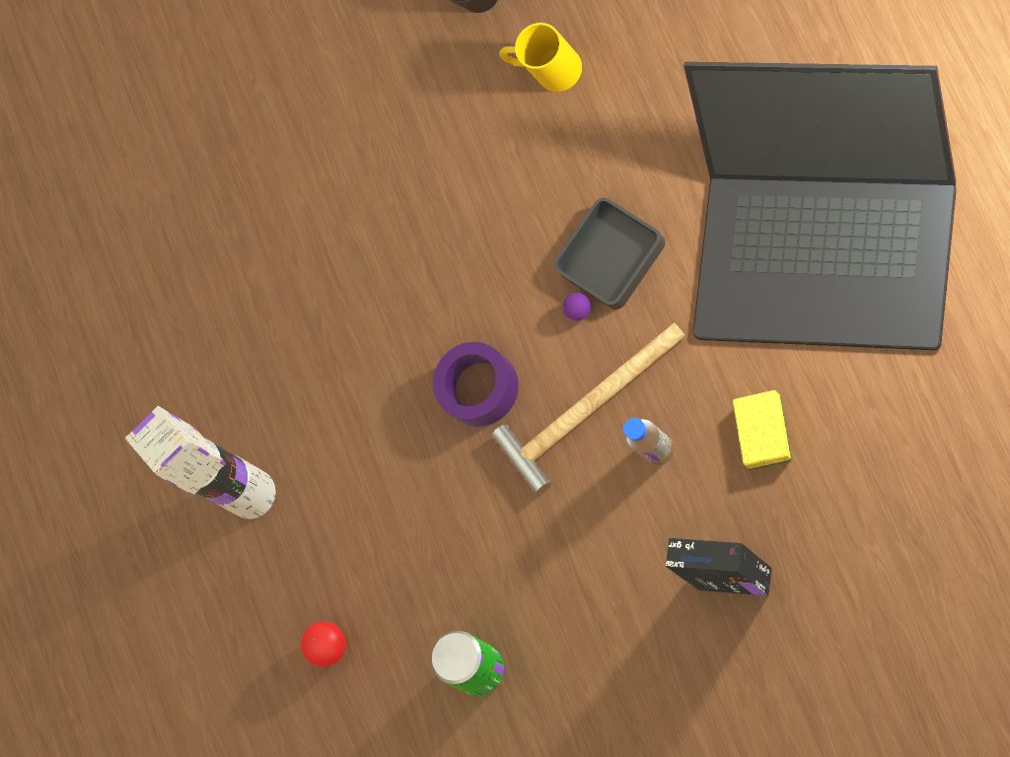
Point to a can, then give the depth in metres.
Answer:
(467, 662), 4.739 metres

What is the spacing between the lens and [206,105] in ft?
17.069

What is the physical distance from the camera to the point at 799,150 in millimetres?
4822

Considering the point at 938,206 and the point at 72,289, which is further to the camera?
the point at 72,289

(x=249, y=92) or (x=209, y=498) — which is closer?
(x=209, y=498)

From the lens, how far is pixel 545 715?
4802mm

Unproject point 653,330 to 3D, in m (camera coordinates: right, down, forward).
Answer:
(0.209, -0.067, 4.893)

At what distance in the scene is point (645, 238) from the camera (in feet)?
16.168

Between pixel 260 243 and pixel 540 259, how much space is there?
0.435 metres

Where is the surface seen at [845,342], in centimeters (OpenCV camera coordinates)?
(47.0, -5.0, 478.8)

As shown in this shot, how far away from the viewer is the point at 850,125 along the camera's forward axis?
476.1 centimetres

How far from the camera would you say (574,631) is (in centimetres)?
481.9

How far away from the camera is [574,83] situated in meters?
5.022

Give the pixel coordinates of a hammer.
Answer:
(579, 411)

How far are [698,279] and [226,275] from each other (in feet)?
2.369

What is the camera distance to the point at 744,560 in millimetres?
4614

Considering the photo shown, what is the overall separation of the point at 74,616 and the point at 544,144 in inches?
38.20

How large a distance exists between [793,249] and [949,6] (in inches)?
16.12
